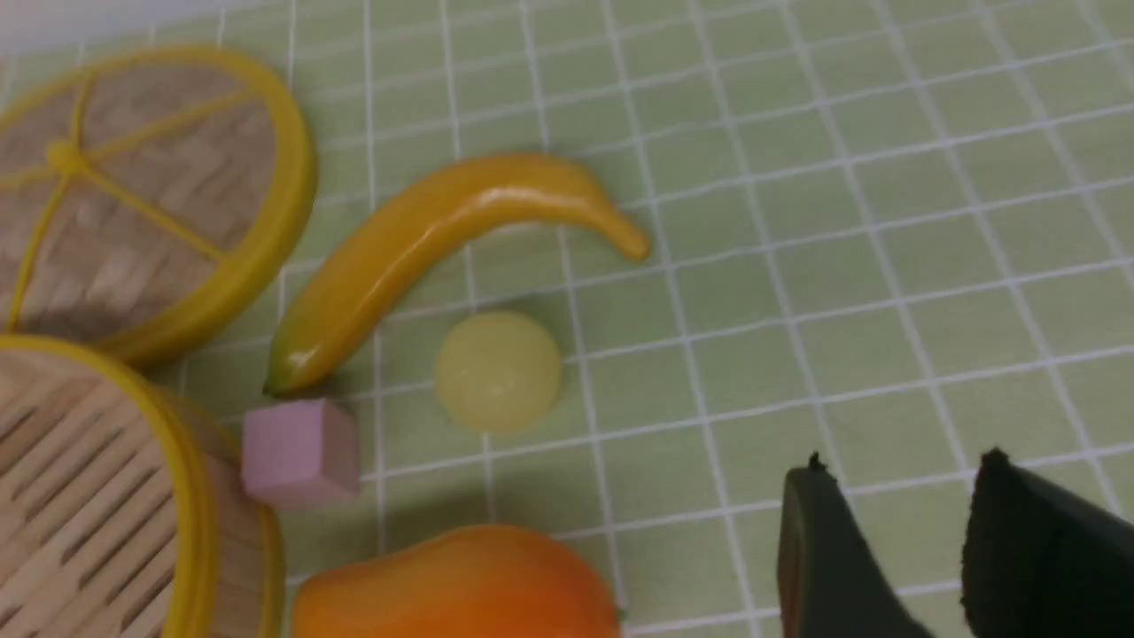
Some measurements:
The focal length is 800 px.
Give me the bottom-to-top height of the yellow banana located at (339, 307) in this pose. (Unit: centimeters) It's 3.5 centimetres tall.
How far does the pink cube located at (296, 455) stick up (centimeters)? It stands 3.6 centimetres high.
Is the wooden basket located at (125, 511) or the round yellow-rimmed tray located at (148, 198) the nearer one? Should be the wooden basket.
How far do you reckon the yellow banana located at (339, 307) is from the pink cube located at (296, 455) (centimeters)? It's about 7.1 centimetres.
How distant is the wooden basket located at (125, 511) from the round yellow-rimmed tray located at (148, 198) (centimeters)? It comes to 16.7 centimetres.
